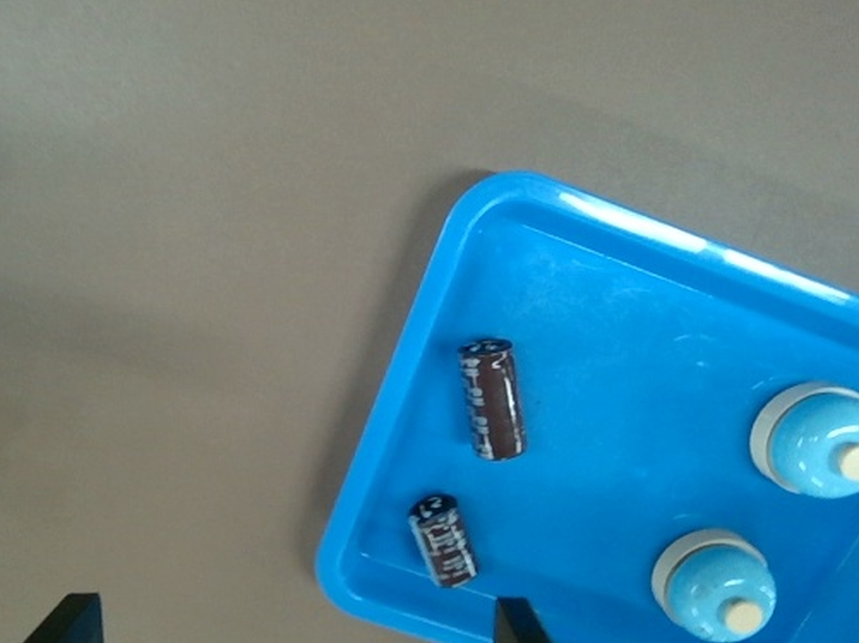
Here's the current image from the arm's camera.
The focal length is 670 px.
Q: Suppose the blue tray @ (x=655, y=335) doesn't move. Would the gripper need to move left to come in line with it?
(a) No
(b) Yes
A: (a)
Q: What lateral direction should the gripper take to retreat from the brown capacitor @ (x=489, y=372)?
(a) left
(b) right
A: (a)
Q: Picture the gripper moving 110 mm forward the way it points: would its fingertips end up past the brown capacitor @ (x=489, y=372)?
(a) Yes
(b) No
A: (b)
